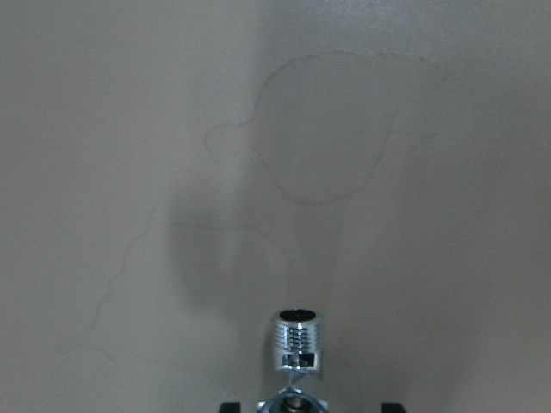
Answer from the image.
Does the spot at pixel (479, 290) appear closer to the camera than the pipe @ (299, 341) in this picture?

no

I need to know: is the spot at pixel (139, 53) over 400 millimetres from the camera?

no

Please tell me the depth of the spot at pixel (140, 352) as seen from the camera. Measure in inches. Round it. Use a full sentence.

In camera coordinates, the spot at pixel (140, 352) has a depth of 8 inches.

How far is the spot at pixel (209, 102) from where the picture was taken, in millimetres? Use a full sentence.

Along the camera's viewing axis, the spot at pixel (209, 102) is 185 millimetres out.

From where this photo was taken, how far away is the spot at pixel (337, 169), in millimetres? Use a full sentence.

The spot at pixel (337, 169) is at a depth of 184 millimetres.

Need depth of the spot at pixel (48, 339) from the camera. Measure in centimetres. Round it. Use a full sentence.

The distance between the lens and the spot at pixel (48, 339) is 20 centimetres.

